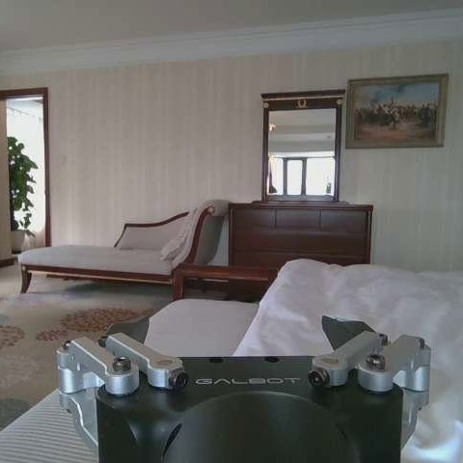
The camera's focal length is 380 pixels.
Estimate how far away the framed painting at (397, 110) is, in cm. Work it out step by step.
Physical size ≈ 80.2 cm
Edges: (348, 112), (445, 110)
Size in the image = √((445 − 348)² + (112 − 110)²) = 97 px
Distance = focal length × physical size / size in the image = 380 × 80.2 / 97 = 314.2 cm
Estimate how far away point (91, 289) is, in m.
3.664
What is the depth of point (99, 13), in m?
3.275
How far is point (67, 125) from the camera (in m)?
4.080
